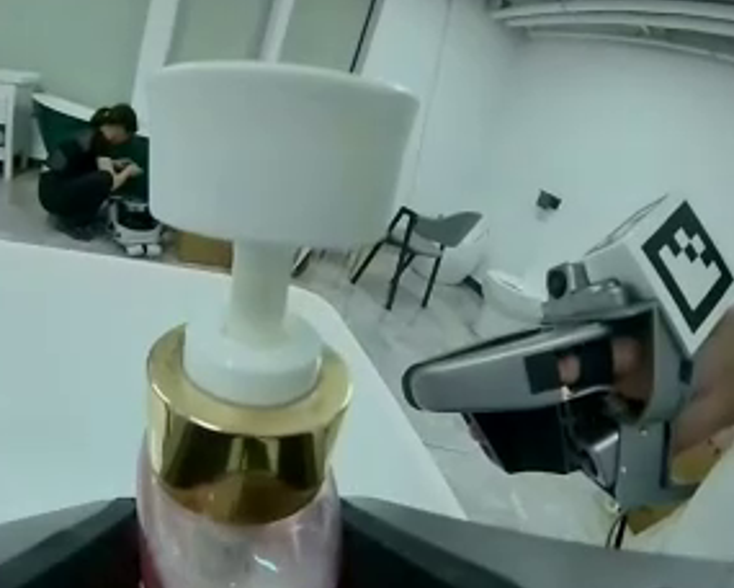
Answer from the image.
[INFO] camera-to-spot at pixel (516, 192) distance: 3.72 meters
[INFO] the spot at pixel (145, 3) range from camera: 2.41 meters
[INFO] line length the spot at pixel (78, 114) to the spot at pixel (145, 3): 1.27 meters
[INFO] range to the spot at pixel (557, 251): 3.30 meters
